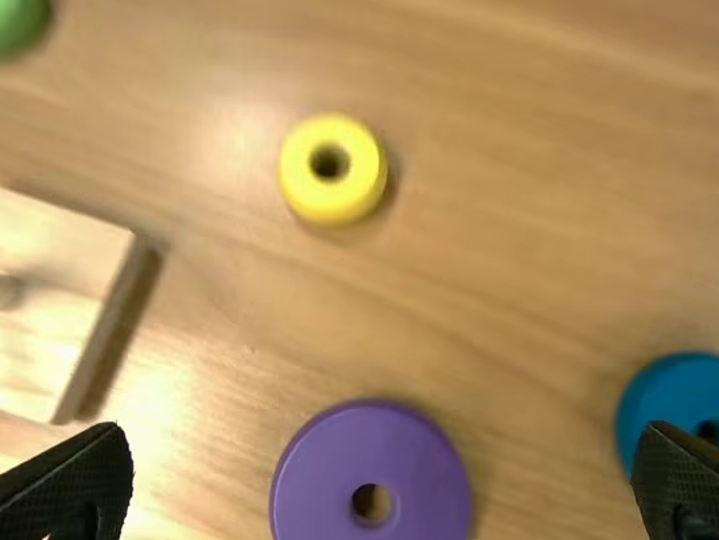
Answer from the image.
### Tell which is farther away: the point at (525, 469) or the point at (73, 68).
the point at (73, 68)

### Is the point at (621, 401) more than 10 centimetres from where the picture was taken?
yes

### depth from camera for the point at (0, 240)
~22.6 centimetres

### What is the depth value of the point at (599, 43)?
~25.4 centimetres

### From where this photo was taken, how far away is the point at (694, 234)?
~23.1 centimetres

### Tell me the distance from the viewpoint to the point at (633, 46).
~25.3 centimetres

